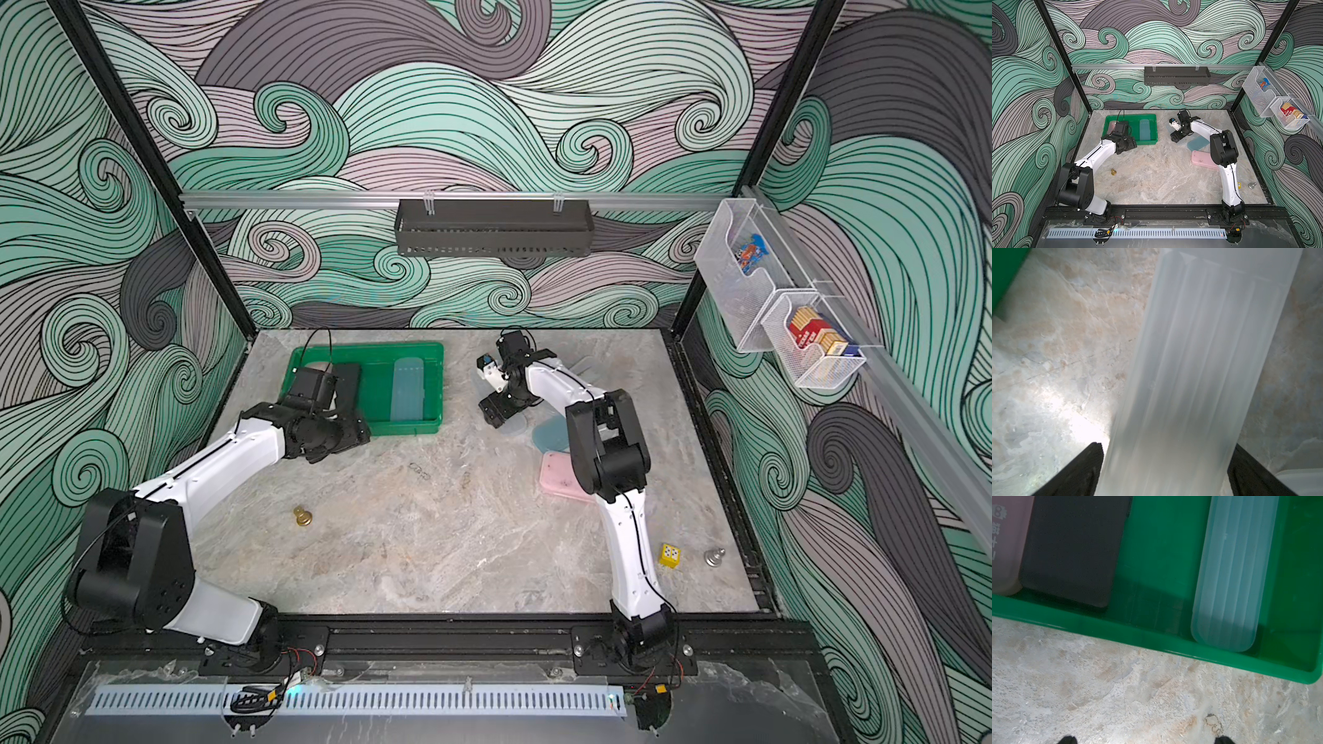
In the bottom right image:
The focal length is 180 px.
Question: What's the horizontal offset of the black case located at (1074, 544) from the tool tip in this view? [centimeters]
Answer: left 5.6 centimeters

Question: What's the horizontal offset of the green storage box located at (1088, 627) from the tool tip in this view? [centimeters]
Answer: left 3.7 centimeters

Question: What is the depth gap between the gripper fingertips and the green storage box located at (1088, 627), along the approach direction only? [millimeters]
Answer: 42 millimeters

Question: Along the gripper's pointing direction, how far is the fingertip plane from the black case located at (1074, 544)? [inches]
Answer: 3.6 inches

